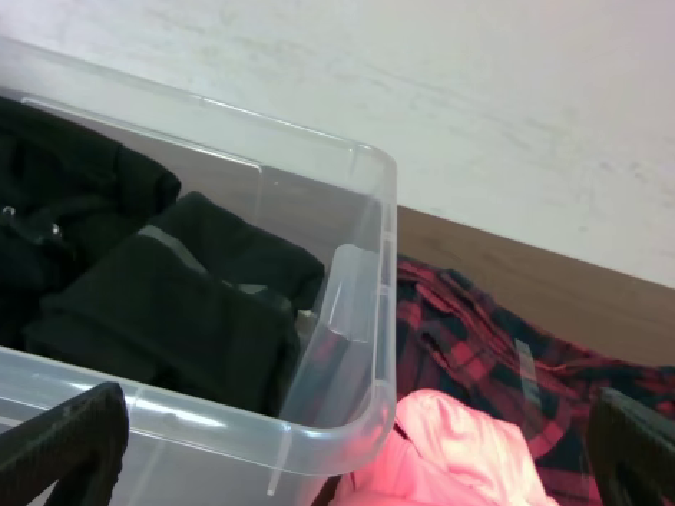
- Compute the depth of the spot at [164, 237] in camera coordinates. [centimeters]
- 27.7 centimeters
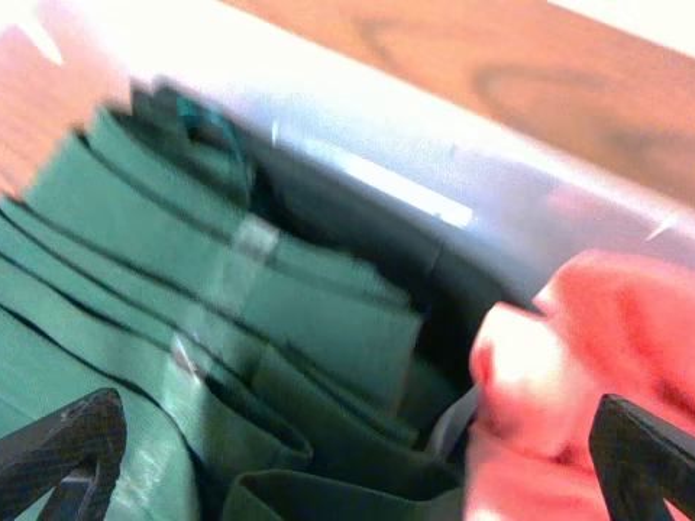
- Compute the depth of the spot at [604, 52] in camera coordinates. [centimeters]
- 33.0 centimeters
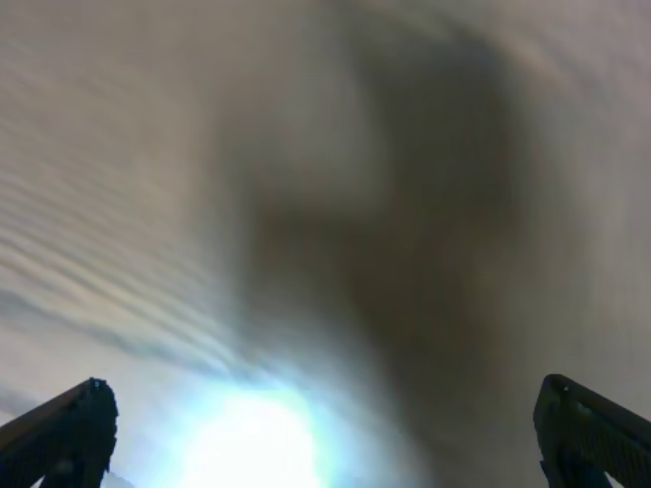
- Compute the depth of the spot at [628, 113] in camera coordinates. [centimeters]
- 20.2 centimeters
